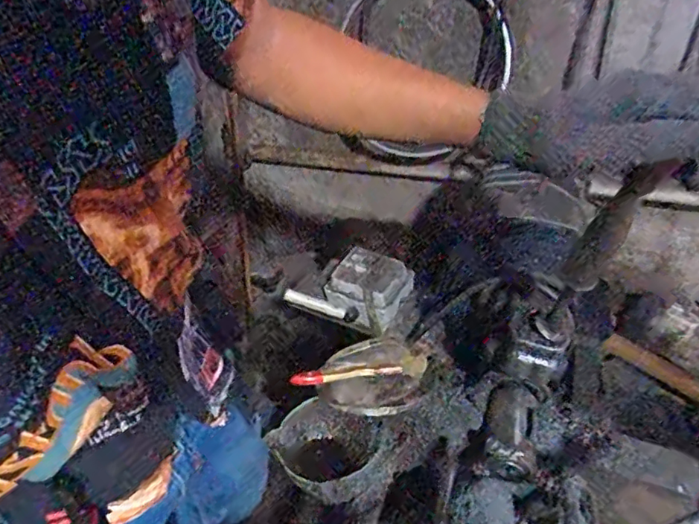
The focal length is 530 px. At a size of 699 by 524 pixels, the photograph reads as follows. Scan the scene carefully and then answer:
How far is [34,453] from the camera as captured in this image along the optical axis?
0.962ft

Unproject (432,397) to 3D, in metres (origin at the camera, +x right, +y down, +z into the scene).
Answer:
(0.106, 0.173, 0.672)

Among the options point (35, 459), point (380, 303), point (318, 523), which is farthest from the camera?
point (380, 303)

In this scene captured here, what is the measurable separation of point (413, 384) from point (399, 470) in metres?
0.108

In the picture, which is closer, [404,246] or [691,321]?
[404,246]

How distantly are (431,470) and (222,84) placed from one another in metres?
0.497

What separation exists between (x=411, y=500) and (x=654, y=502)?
0.282 meters

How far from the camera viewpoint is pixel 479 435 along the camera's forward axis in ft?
2.094

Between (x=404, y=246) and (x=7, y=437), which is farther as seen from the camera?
(x=404, y=246)

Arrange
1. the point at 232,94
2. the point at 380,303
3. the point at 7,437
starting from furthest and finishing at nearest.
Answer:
the point at 380,303 > the point at 232,94 > the point at 7,437

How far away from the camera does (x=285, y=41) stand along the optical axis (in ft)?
1.406

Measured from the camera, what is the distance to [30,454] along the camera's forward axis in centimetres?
29.1

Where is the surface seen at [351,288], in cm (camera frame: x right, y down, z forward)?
(0.4, 4.5, 90.3)

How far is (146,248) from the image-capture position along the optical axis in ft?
1.001

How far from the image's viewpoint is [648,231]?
59.28 inches

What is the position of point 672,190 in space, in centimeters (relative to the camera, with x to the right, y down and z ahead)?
(80.5, -17.8, 132.5)

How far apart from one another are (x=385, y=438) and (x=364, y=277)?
31.2cm

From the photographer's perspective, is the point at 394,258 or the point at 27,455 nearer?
the point at 27,455

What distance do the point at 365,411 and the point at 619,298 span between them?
118.8 cm

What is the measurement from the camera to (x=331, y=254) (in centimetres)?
92.6

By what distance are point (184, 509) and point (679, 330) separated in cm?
137.5

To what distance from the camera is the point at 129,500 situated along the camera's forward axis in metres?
0.450

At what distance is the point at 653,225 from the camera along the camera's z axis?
1.482 m
